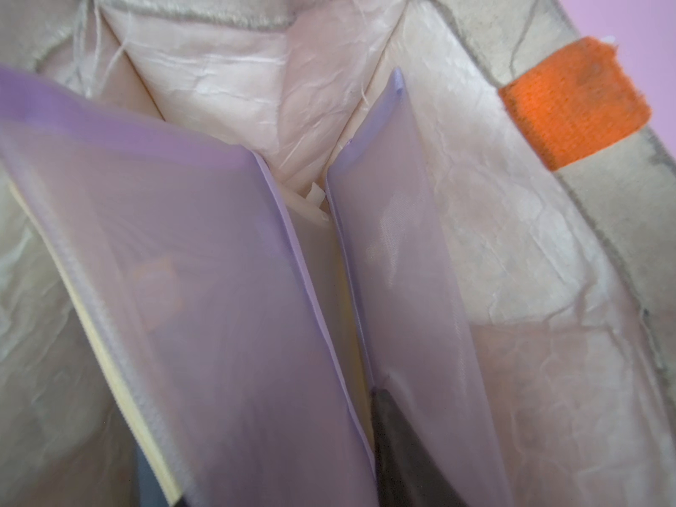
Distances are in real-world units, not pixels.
how far away is point (95,50) from point (173,108)
Roughly is fine.

I'd say 3 cm.

Which sits further from the lens, point (503,322) or point (191,120)?

The more distant is point (503,322).

Could you estimate how much farther point (173,108) is from the camera than point (95,50)? Roughly is fine.

Something like 3 cm.

What depth does the camera see point (499,38) at? Roughly is fine.

Approximately 11 cm.

Estimate depth: point (646,425). Roughly is fine.

About 11 cm.

